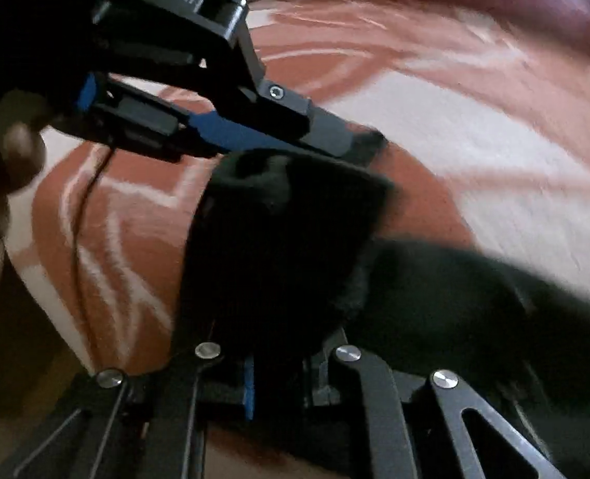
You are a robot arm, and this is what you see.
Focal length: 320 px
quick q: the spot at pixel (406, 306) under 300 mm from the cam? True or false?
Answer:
True.
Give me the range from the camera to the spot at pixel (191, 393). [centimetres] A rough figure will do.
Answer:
7 cm.
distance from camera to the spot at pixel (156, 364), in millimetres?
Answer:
208 mm.
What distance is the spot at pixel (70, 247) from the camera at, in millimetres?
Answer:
287 mm.
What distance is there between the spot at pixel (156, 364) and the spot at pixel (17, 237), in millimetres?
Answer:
292 mm.
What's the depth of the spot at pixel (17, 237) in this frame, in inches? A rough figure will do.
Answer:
12 in.
